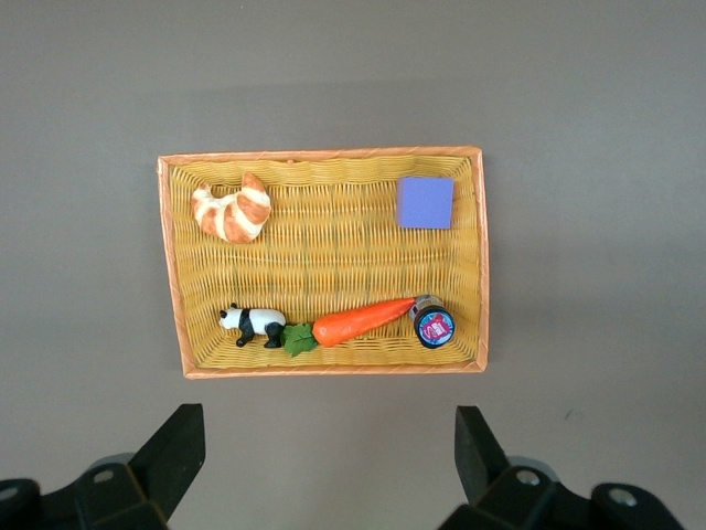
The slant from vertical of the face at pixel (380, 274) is 88°.
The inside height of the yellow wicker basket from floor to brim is 0.06 m.
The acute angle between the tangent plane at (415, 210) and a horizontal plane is 2°.
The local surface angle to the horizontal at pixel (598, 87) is 0°.
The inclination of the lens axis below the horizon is 83°.
